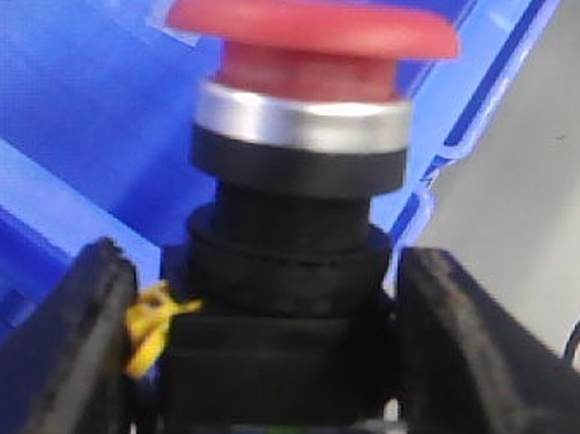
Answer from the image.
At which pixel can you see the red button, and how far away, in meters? [310, 35], 0.098 m
